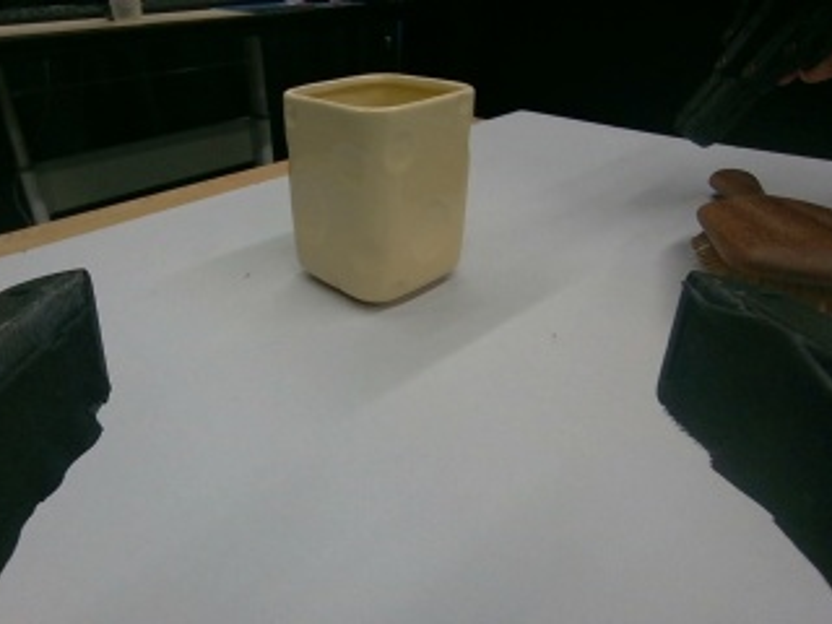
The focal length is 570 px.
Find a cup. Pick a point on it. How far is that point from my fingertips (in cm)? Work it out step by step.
Where the fingertips would meet: pixel (394, 344), depth ≈ 11.2 cm
Cup: pixel (375, 123), depth ≈ 26.0 cm
Ahead = object depth − fingertip depth = 26.0 − 11.2 = 14.8 cm
Right of the fingertips ≈ 0.5 cm
Down from the fingertips ≈ -9.3 cm
Distance = √(ahead² + right² + down²) = √(14.8² + 0.5² + (-9.3)²) = 17.5 cm
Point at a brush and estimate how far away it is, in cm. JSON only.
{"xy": [786, 243], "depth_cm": 27.5}
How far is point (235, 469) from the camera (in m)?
0.218
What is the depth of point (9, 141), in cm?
144.3
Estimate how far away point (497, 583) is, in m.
0.174
